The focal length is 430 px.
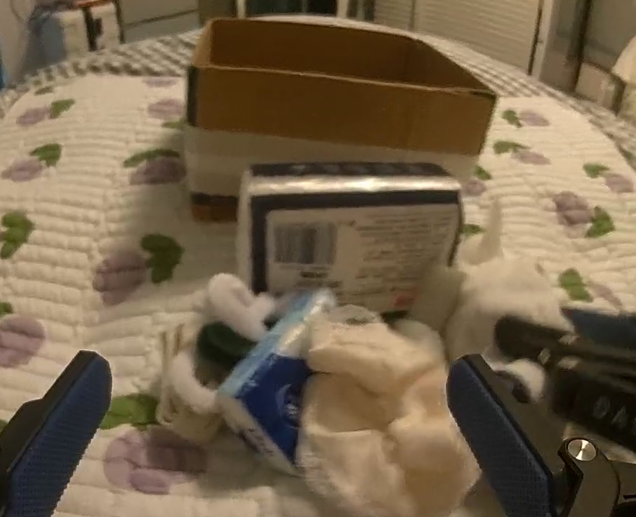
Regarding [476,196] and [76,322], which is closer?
[76,322]

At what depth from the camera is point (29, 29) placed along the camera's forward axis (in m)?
1.51

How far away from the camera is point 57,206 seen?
0.30 metres

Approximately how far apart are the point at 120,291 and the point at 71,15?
1668 millimetres

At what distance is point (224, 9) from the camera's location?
6.259ft

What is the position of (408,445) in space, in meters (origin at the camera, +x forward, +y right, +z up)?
(0.150, 0.035, -0.070)

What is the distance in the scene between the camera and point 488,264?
23.1cm

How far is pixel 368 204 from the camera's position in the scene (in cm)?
20.9

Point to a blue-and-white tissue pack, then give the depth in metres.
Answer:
(351, 229), 0.211 metres

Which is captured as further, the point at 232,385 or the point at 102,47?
the point at 102,47

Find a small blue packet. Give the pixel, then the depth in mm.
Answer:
(266, 390), 169 mm

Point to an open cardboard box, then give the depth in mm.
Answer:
(337, 95), 255 mm

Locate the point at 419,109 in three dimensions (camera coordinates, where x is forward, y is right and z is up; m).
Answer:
(0.271, 0.069, 0.098)

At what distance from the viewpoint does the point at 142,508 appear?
0.15 metres

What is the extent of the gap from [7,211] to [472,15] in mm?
2564

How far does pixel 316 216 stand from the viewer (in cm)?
20.5

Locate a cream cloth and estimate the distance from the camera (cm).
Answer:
[385,417], 16.3 cm

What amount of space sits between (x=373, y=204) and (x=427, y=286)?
0.06m

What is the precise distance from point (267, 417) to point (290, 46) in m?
0.36

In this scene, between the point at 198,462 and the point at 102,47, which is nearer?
the point at 198,462

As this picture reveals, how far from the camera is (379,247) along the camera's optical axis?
0.22 m
